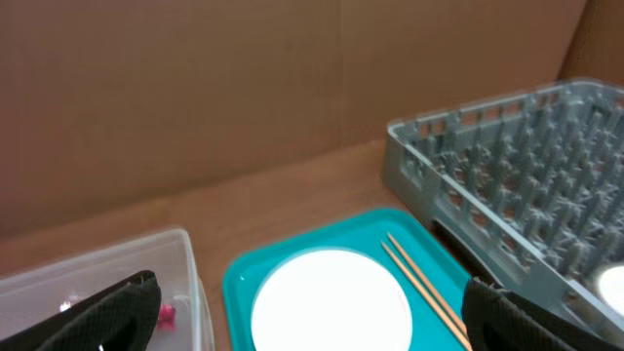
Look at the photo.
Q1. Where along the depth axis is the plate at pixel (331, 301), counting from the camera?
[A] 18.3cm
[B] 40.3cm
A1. B

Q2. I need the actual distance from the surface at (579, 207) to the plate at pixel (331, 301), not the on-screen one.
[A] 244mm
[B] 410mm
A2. B

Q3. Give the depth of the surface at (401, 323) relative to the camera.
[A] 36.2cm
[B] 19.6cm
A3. A

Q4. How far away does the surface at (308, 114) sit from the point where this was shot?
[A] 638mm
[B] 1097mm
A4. A

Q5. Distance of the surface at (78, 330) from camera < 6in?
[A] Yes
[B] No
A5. A

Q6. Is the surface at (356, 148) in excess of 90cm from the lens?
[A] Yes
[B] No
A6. B

